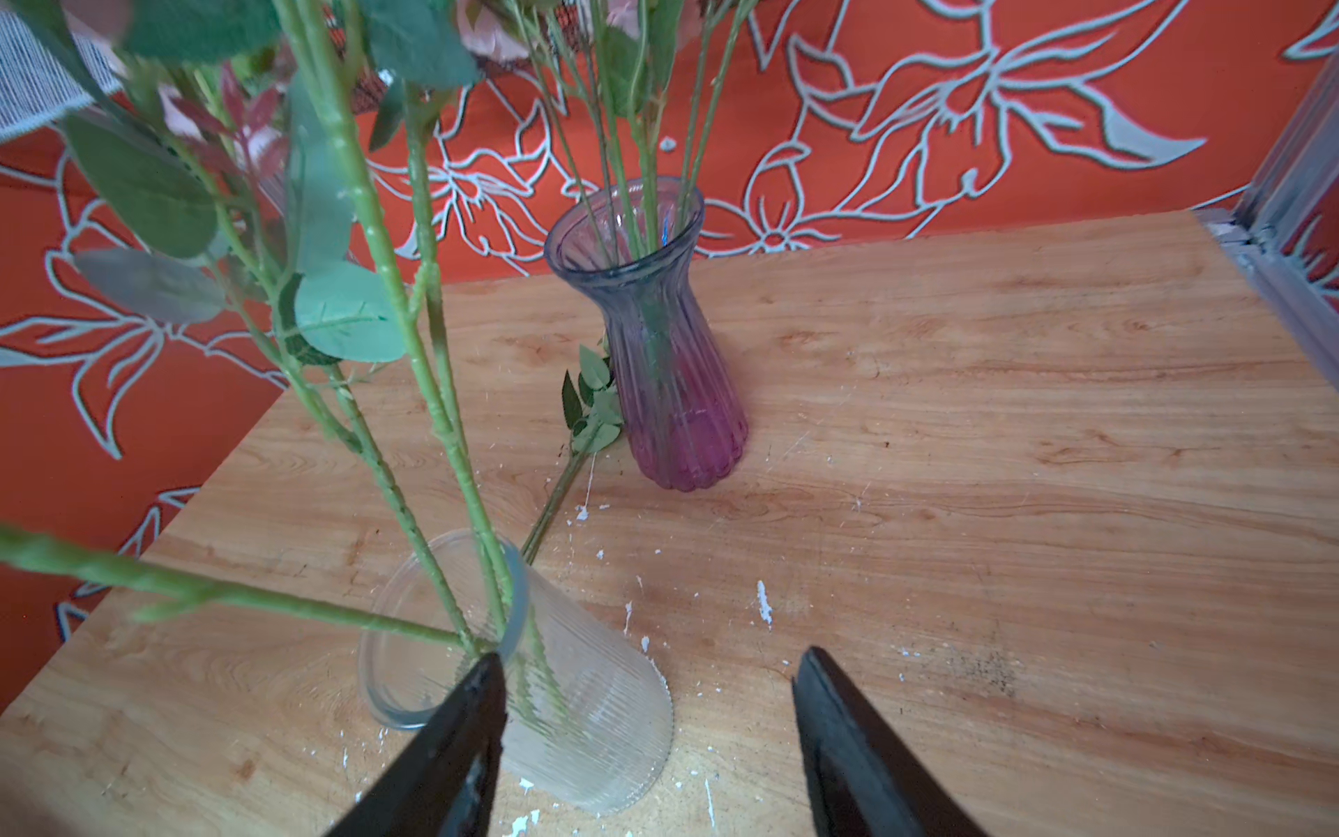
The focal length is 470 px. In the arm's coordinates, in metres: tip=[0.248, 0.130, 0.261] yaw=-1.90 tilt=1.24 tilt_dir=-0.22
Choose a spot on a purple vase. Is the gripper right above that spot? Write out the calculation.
Purple vase: pixel (685, 425)
Spot straight below the gripper: (774, 801)
Offset right in the picture ~ -0.021 m
Offset up in the picture ~ 0.205 m
Picture right, in the arm's axes = (cos(yaw), sin(yaw)) = (cos(-1.90), sin(-1.90)) = (-0.323, -0.946)
Picture up, in the arm's axes = (-sin(yaw), cos(yaw)) = (0.946, -0.323)
Move = offset right * picture right + offset up * picture up = -0.021 * (-0.323, -0.946) + 0.205 * (0.946, -0.323) = (0.201, -0.046) m
New position = tip + move = (0.248, 0.130) + (0.201, -0.046) = (0.449, 0.084) m
Length of the move = sqrt(0.201**2 + (-0.046)**2) = 0.206 m
Lined up (within 0.02 m)? 0.206 >= 0.02, so no
